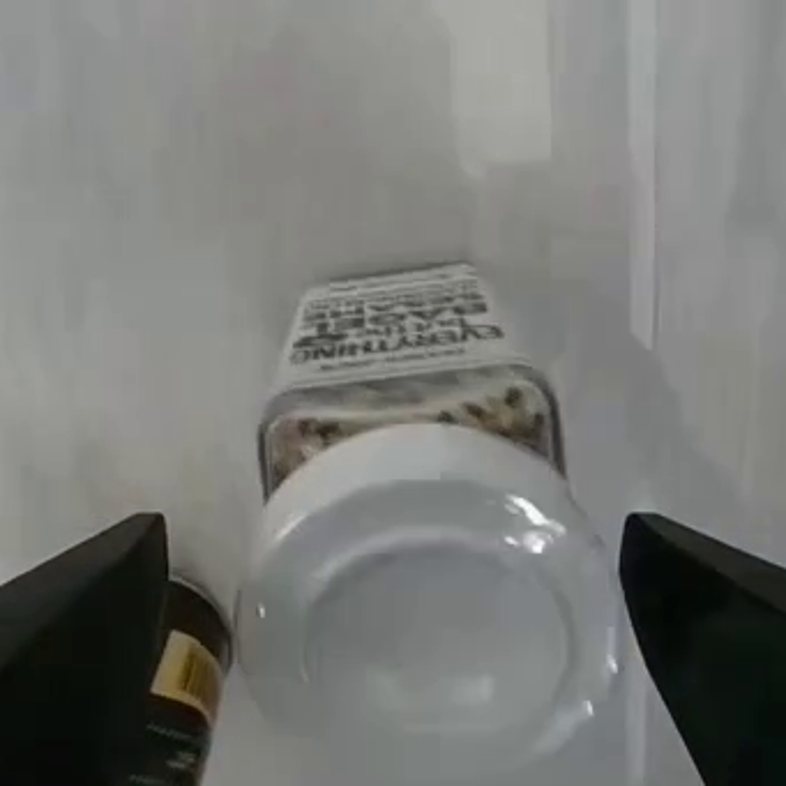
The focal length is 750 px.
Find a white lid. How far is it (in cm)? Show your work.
Position in the image: (429, 591)
Edges: (238, 600), (616, 600)
Span in pixels = 616 − 238 = 378 px
Real span ≈ 4.7 cm
Depth = focal length × real span / span in pixels = 750 × 4.7 / 378 = 9.3 cm
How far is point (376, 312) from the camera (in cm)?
14.6
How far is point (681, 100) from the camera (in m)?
0.16
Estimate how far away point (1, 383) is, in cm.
19.4
